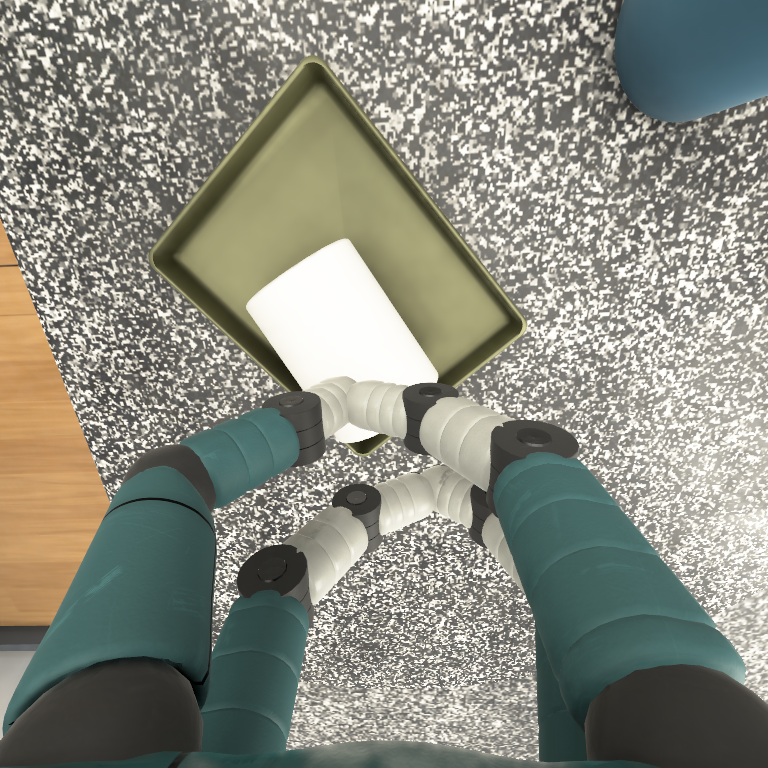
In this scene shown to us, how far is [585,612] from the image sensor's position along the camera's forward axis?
0.045 m

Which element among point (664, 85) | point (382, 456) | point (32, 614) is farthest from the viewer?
point (32, 614)

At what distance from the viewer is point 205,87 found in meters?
0.201

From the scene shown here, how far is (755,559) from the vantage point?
1.044ft

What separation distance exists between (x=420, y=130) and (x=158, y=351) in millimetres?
218

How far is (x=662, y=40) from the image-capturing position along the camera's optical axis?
0.161 meters

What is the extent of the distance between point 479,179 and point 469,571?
0.306 meters

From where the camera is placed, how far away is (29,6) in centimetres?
18.9

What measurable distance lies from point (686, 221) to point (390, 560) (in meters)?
0.323

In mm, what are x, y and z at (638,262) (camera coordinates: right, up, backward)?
(158, 75, -230)

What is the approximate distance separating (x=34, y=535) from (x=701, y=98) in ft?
6.357

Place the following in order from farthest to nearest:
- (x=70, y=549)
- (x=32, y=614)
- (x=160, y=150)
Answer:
(x=32, y=614) > (x=70, y=549) > (x=160, y=150)

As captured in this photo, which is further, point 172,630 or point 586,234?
point 586,234

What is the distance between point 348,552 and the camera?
0.107 m

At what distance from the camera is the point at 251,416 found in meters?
0.094

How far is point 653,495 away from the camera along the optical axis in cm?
29.5

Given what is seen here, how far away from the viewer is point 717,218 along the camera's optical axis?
22.1cm

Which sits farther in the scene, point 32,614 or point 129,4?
point 32,614

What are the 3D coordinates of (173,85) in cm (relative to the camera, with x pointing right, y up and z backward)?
(-11.4, 16.1, -20.1)

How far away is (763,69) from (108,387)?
383 millimetres

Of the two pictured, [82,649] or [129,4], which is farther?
[129,4]

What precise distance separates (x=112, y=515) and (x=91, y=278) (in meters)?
0.245

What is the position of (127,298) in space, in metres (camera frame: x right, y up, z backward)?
(-0.168, 0.056, -0.244)
